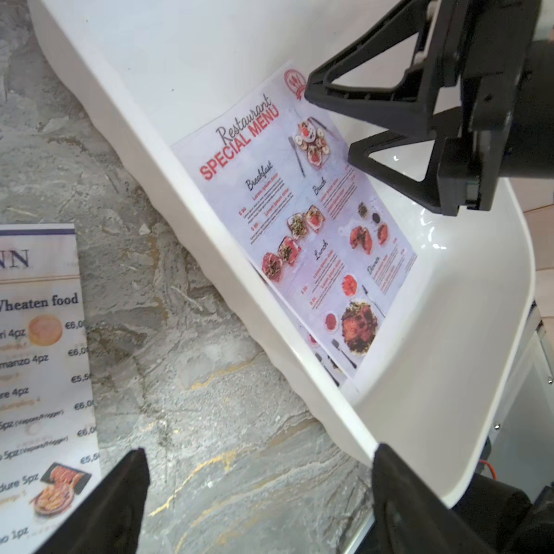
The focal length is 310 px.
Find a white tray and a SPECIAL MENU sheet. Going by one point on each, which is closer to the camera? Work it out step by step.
White tray: pixel (157, 62), depth ~ 18.4 cm
SPECIAL MENU sheet: pixel (302, 208), depth ~ 23.0 cm
Comparison: 18.4 < 23.0
Closer: white tray
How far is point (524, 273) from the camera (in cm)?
25.8
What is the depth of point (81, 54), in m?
0.10
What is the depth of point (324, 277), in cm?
23.5
